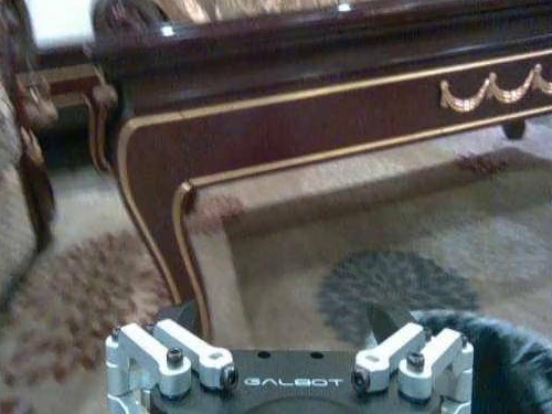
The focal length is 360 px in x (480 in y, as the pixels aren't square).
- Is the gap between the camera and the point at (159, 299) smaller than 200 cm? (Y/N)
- Y
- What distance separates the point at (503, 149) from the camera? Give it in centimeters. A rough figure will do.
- 155 cm
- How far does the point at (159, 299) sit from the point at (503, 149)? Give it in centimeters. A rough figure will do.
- 148 cm
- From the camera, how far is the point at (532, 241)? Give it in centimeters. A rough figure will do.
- 99 cm
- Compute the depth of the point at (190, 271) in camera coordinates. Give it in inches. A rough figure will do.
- 26 in
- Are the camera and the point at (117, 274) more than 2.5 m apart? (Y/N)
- N
